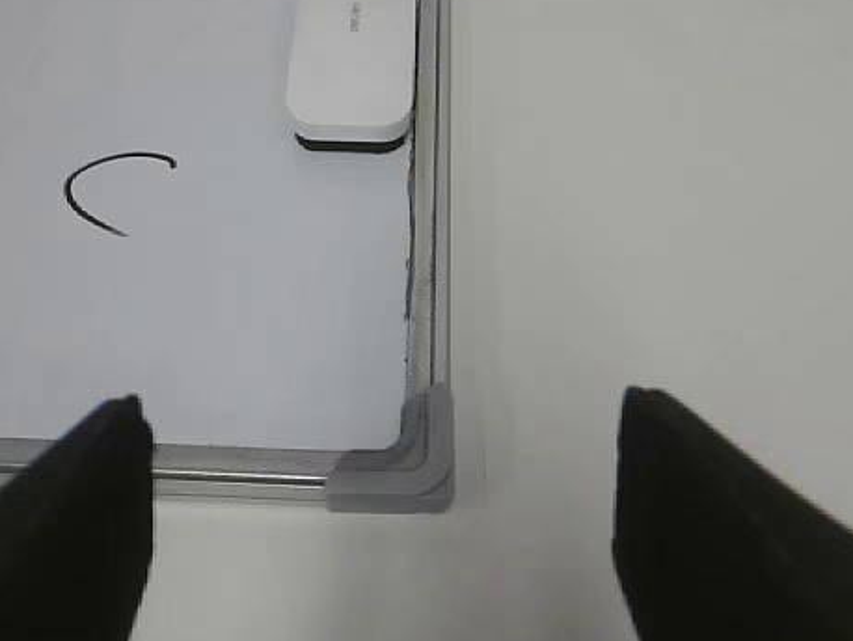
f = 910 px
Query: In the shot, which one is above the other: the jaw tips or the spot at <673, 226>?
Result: the spot at <673, 226>
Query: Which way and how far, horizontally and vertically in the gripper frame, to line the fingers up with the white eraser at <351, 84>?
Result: left 0.8 centimeters and down 3.1 centimeters
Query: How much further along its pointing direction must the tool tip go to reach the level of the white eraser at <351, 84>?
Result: 34.6 centimeters
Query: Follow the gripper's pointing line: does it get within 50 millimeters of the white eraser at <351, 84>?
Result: yes
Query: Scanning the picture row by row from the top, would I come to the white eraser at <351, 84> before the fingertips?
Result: yes
